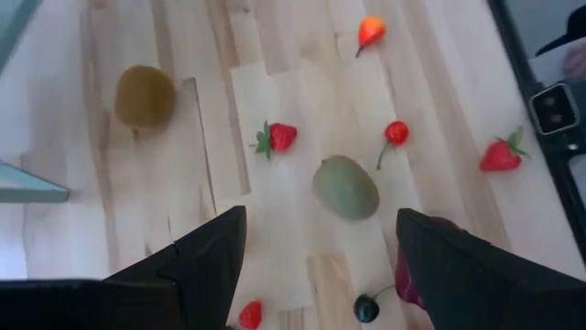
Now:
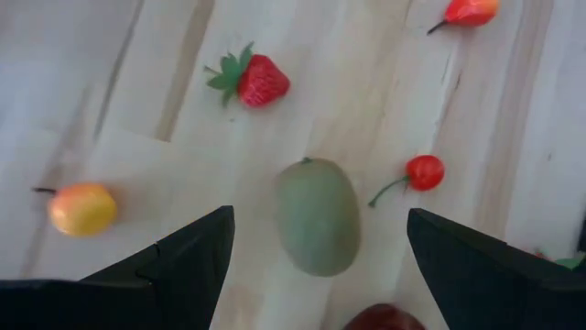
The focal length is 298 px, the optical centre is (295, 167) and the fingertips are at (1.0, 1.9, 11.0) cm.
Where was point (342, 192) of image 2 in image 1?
[350, 167]
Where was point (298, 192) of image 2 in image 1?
[327, 179]
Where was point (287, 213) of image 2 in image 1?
[327, 193]
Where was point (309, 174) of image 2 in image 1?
[329, 168]
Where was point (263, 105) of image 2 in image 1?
[288, 147]
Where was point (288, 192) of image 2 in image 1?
[323, 183]
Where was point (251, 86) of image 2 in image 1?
[277, 141]
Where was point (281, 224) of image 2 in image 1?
[328, 201]
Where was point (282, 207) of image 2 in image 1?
[324, 192]
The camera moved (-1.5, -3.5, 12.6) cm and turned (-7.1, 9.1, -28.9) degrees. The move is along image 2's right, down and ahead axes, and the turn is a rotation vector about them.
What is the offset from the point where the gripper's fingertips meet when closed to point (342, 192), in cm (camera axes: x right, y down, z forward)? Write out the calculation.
Same point in image 1: (350, 167)
Lens distortion: small
Corrected for the turn = (350, 167) rotated by (7.1, -9.1, 28.9) degrees = (306, 146)
Parallax in y = 146 - 192 = -46 px
Pixels from centre = 146 - 167 = -21 px
Depth = (focal length * move down - pixels from centre * move ahead) / parallax = (298 * (-3.5) - (-21) * 12.6) / (-46) = (-1043 - (-264.6)) / (-46) = -778.4 / (-46) = 16.9 cm
Right of the camera = (x - centre x) * depth / focal length = (342 - 295) * 16.9 / 298 = 2.7 cm
Down from the camera = (y - centre y) * depth / focal length = (192 - 167) * 16.9 / 298 = 1.4 cm
Offset = (right, down, depth) - fingertips = (2.7, 1.4, 16.9) - (1.0, 1.9, 11.0) = (1.7, -0.5, 5.9) cm
Would the fingertips close on that exact spot? no
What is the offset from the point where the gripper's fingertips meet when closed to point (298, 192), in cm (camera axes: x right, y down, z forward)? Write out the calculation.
Same point in image 1: (327, 179)
Lens distortion: small
Corrected for the turn = (327, 179) rotated by (7.1, -9.1, 28.9) degrees = (281, 146)
Parallax in y = 146 - 192 = -46 px
Pixels from centre = 146 - 167 = -21 px
Depth = (focal length * move down - pixels from centre * move ahead) / parallax = (298 * (-3.5) - (-21) * 12.6) / (-46) = (-1043 - (-264.6)) / (-46) = -778.4 / (-46) = 16.9 cm
Right of the camera = (x - centre x) * depth / focal length = (298 - 295) * 16.9 / 298 = 0.2 cm
Down from the camera = (y - centre y) * depth / focal length = (192 - 167) * 16.9 / 298 = 1.4 cm
Offset = (right, down, depth) - fingertips = (0.2, 1.4, 16.9) - (1.0, 1.9, 11.0) = (-0.8, -0.5, 5.9) cm
Would the fingertips close on that exact spot? no
